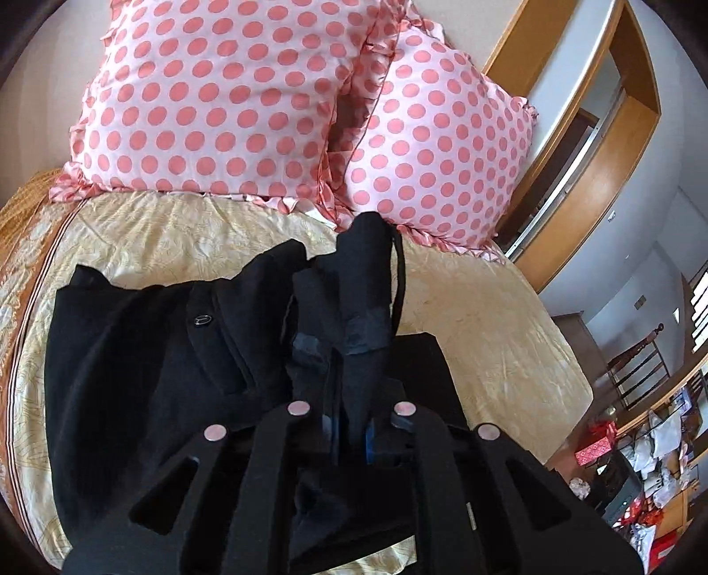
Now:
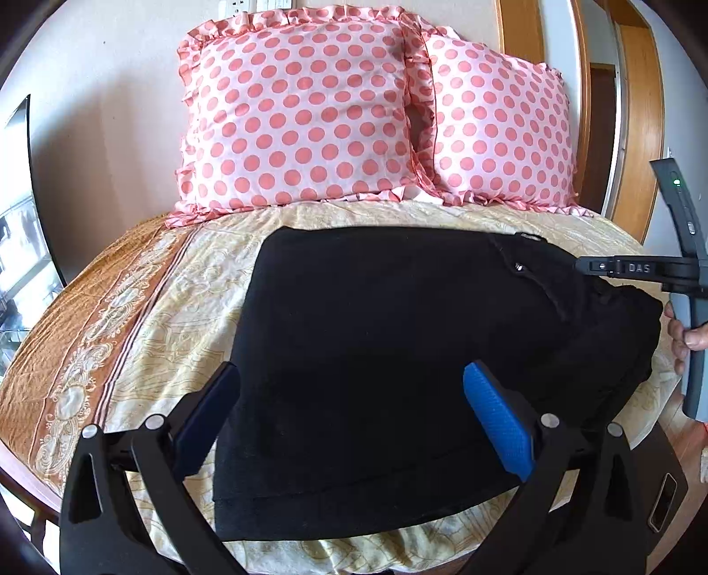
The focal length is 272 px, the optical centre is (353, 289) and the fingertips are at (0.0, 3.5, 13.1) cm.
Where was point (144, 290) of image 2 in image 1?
[16, 313]
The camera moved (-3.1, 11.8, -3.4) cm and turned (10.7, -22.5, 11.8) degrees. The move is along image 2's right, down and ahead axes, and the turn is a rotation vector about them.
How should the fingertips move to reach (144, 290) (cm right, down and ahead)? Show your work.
In image 1: (16, 313)
Lens distortion: too large to triangulate
Estimated depth: about 24.2 cm
Right of the camera: about -23.9 cm
Down from the camera: about 0.2 cm
From the fingertips = (right, down, depth) - fingertips = (-23.9, 0.2, 24.2) - (0.0, 3.5, 13.1) = (-23.9, -3.3, 11.1) cm
Would the fingertips close on that exact spot? no
